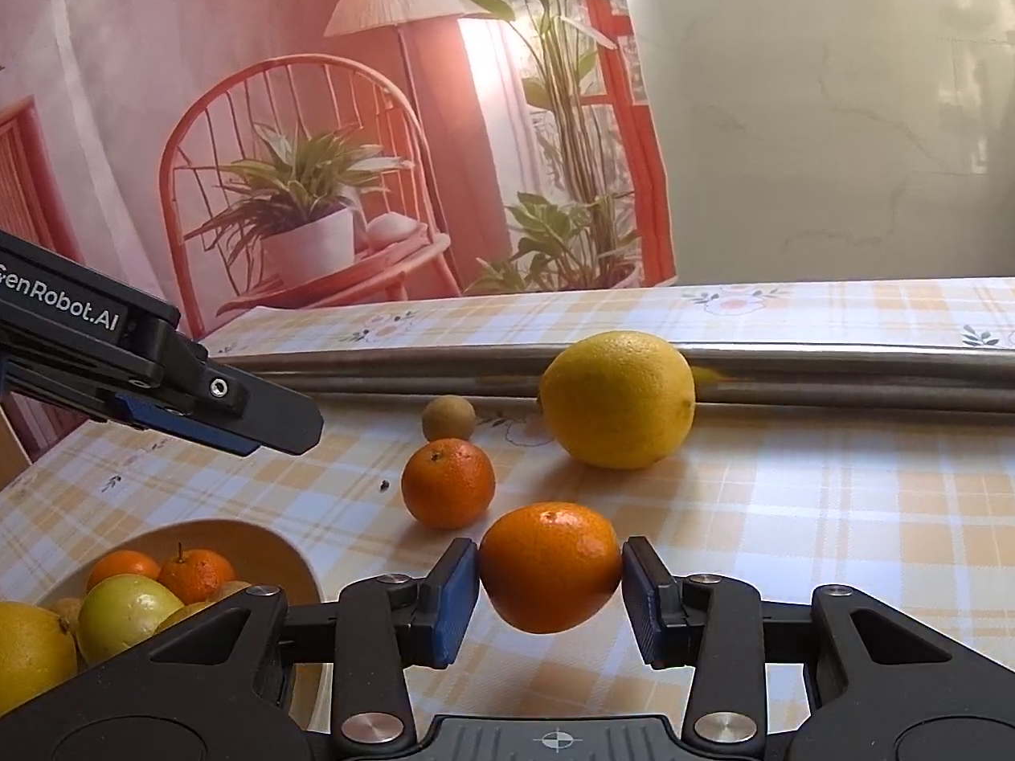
Question: Judging from the image, how far is the lemon at (615, 395) from the bowl at (258, 554)? (in mm) Use a full sentence.
Answer: The Euclidean distance from the lemon at (615, 395) to the bowl at (258, 554) measures 153 mm.

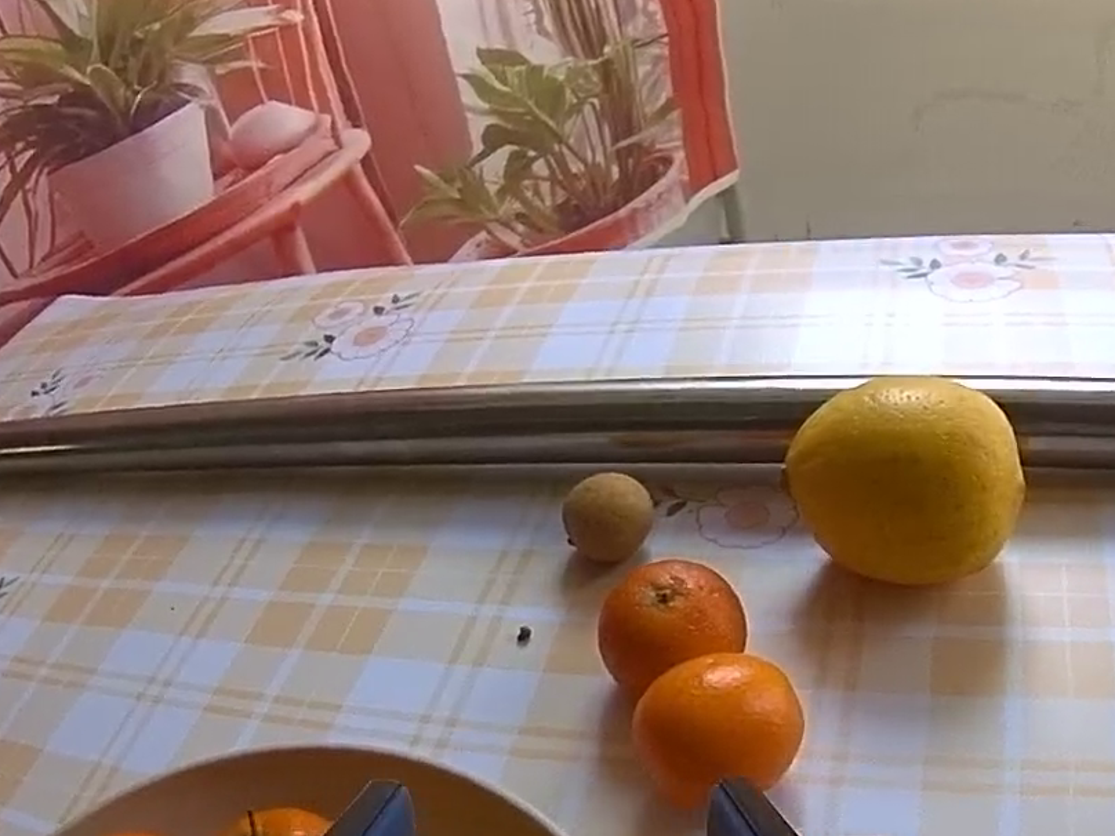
Question: Judging from the image, how far is the lemon at (900, 475) from the small brown fruit at (609, 512)? (in mm) Use a full sentence.
Answer: The Euclidean distance from the lemon at (900, 475) to the small brown fruit at (609, 512) measures 90 mm.

